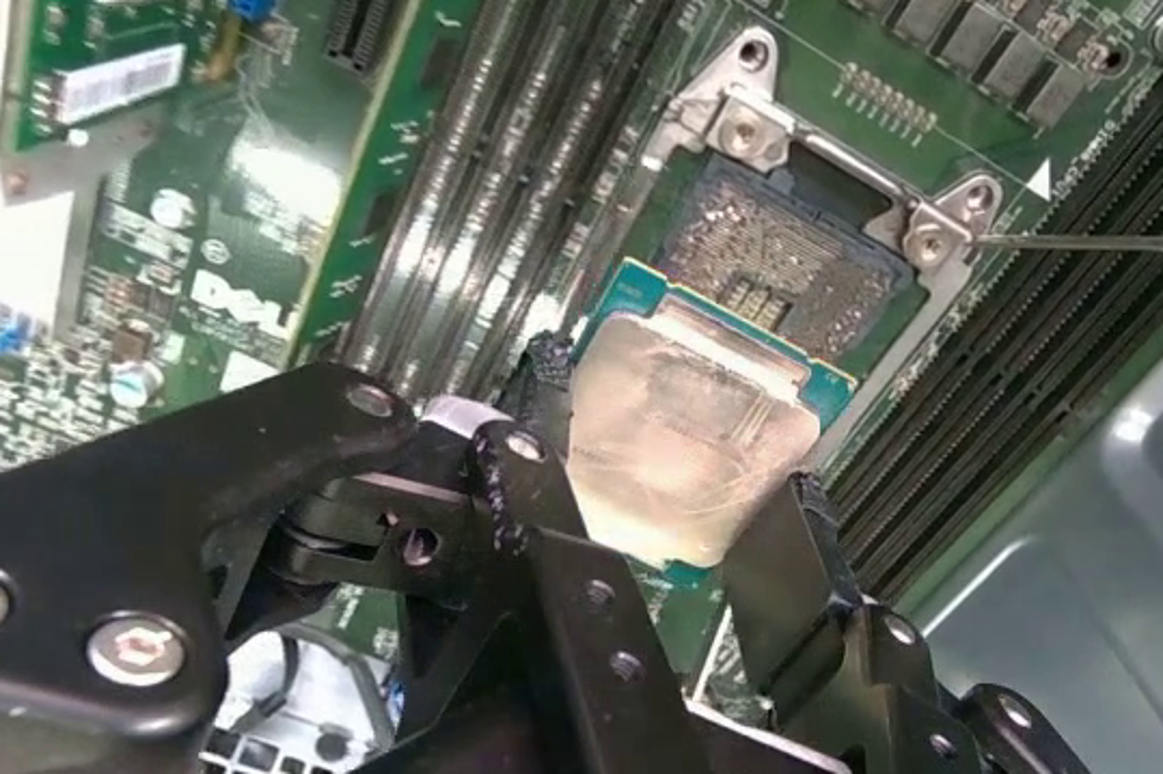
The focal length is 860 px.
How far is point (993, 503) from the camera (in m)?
0.218
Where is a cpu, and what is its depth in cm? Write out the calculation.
Position in the image: (676, 434)
Opposite edges: (573, 376), (776, 485)
Span in pixels = √((776 - 573)² + (485 - 376)²) = 230 px
Physical span ≈ 4.1 cm
Depth = focal length · physical span / span in pixels = 860 · 4.1 / 230 = 15.3 cm
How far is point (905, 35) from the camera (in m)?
0.158
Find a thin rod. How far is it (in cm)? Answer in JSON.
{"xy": [1153, 240], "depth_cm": 17.5}
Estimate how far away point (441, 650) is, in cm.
10.3
